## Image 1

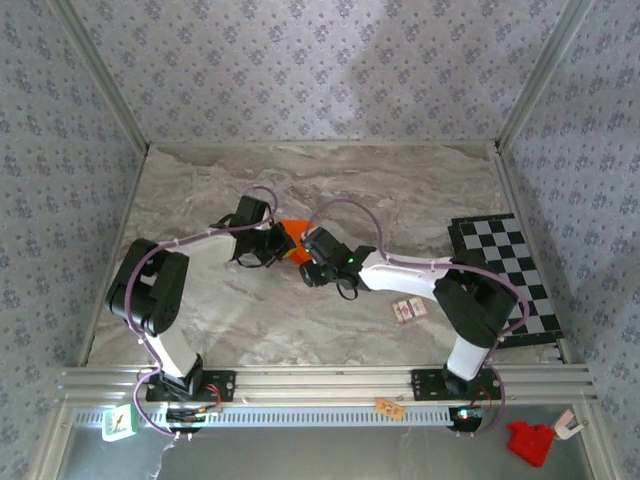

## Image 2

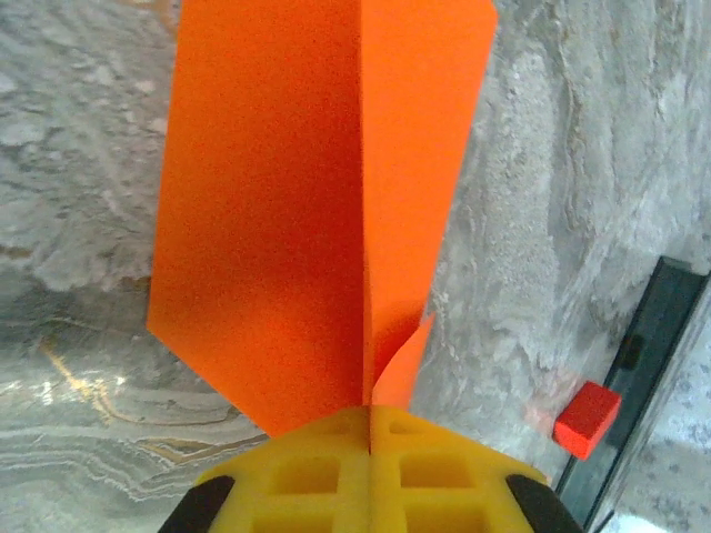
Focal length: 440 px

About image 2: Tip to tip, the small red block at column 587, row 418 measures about 7 cm.
